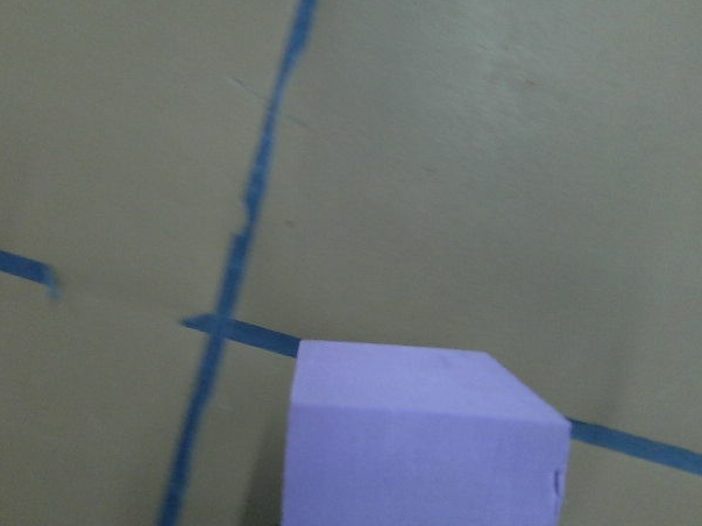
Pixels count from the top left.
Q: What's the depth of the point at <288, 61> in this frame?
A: Estimated at 26.5 cm.
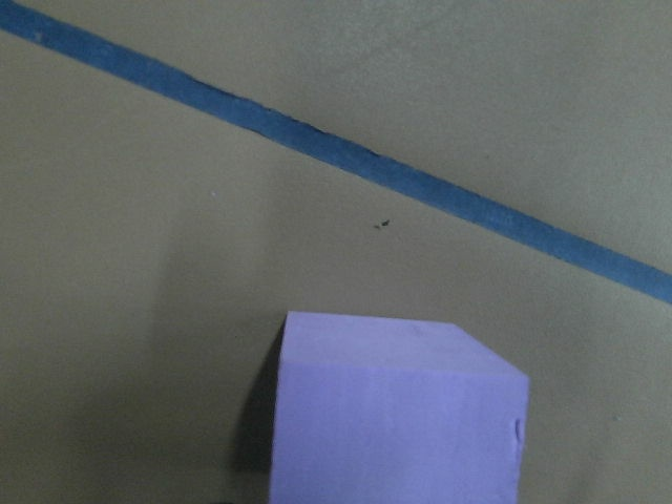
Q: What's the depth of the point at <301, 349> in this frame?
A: Estimated at 12.3 cm.
